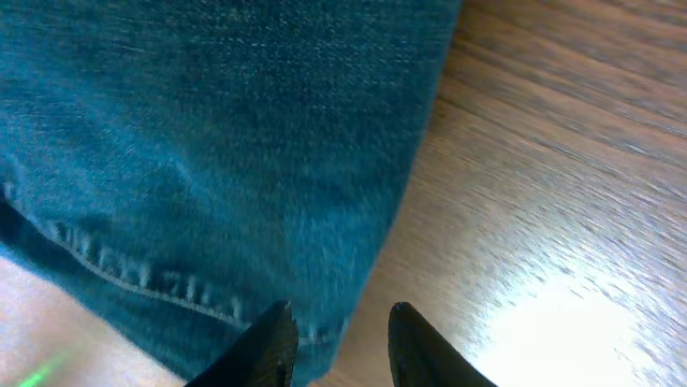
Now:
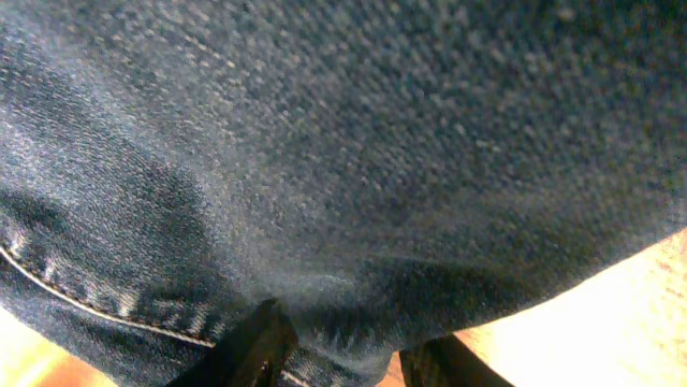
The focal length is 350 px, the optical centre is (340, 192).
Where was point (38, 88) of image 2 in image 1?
out of view
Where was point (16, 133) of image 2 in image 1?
out of view
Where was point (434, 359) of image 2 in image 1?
on the gripper
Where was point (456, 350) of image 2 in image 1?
on the gripper
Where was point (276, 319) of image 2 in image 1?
on the gripper
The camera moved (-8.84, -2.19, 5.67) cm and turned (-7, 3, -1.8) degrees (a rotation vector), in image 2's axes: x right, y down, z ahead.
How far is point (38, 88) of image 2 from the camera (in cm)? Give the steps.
In image 1: out of view, so can't triangulate
Estimated depth ≈ 9.1 cm
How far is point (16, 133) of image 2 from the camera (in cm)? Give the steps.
In image 1: out of view, so can't triangulate
Estimated depth ≈ 9.9 cm
